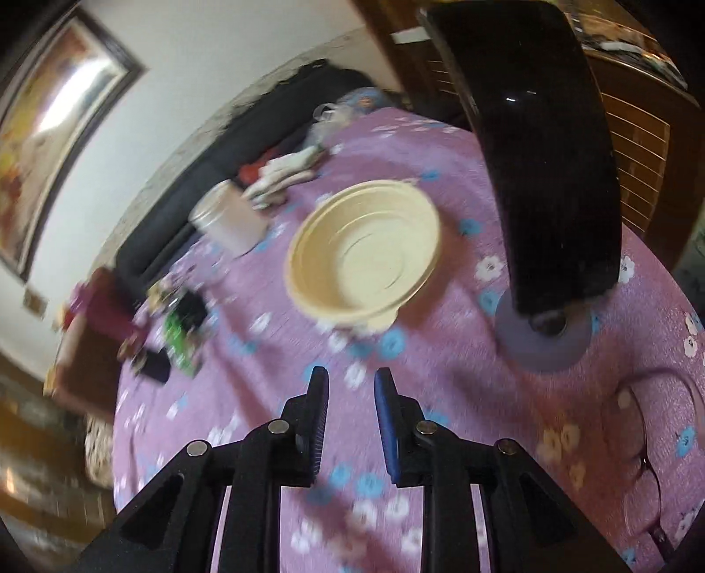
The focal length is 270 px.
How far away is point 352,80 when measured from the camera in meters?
1.032

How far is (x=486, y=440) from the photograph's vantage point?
0.143m

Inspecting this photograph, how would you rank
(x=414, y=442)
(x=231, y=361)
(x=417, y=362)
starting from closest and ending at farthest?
(x=414, y=442) < (x=417, y=362) < (x=231, y=361)

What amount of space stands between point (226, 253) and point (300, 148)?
2.779ft

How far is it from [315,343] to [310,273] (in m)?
0.067

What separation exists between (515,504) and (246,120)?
5.009 ft

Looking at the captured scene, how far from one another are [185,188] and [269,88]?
72.3 cm

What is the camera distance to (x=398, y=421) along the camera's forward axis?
0.083 metres

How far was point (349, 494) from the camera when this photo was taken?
17.0cm

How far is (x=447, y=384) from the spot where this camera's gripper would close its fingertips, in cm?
8.7

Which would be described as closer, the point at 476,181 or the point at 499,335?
the point at 499,335

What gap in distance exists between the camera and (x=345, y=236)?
278 millimetres

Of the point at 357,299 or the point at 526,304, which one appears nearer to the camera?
the point at 526,304

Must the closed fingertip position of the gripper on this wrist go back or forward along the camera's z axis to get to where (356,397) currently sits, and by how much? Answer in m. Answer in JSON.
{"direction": "forward", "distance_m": 0.080}

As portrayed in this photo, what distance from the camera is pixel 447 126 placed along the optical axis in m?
0.317

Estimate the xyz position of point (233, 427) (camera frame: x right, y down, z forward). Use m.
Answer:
(-0.124, 0.133, 0.253)

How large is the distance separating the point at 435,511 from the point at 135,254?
5.809ft

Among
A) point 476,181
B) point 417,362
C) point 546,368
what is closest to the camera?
point 546,368

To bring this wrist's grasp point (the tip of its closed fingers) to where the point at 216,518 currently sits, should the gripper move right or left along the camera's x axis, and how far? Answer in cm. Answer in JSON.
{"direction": "left", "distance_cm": 3.5}

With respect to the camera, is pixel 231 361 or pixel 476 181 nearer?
pixel 476 181

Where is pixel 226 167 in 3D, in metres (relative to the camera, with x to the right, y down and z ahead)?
(-0.611, -0.687, 1.133)

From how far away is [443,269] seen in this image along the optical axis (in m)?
0.224

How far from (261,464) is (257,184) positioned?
0.496 meters

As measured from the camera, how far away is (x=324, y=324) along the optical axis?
0.260 m

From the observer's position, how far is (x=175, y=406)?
322 millimetres

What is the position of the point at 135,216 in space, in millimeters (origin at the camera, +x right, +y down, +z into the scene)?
(-1347, -560, 1258)

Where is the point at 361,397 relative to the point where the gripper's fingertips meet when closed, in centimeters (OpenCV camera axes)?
(0.9, 3.8, 7.9)
